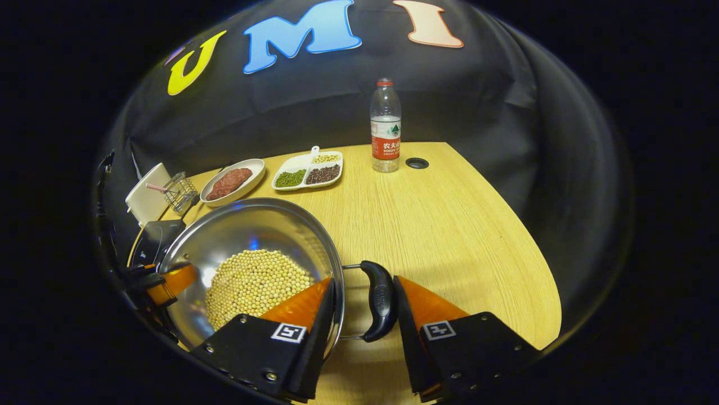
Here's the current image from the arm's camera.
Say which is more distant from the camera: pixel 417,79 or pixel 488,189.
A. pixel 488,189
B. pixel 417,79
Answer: B
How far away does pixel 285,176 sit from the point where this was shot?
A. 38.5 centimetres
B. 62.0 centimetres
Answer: A
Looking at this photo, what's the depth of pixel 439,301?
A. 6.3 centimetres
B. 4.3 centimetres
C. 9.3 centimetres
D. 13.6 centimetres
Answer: C
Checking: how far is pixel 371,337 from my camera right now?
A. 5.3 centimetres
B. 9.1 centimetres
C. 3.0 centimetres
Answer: B
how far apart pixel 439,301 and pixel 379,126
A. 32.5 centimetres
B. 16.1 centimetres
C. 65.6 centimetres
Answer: A
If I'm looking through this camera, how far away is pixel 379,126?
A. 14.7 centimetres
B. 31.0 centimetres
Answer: B
